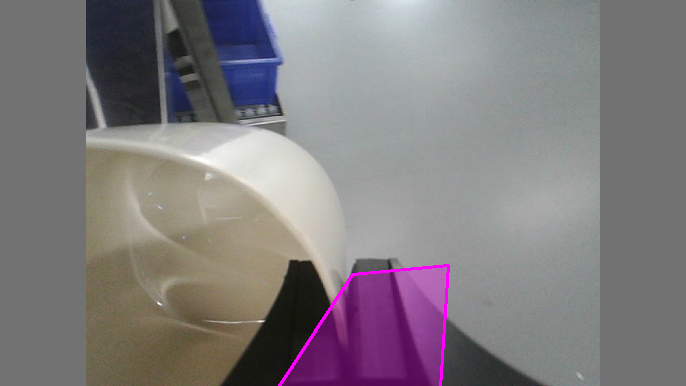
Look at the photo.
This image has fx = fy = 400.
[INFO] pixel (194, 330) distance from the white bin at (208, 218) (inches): 1.9
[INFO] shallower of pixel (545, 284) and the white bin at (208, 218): white bin at (208, 218)
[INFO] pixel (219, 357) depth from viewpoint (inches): 6.4
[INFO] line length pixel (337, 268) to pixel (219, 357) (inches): 3.6
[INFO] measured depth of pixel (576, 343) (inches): 45.6
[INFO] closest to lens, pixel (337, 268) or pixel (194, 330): pixel (337, 268)
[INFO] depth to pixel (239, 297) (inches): 6.6
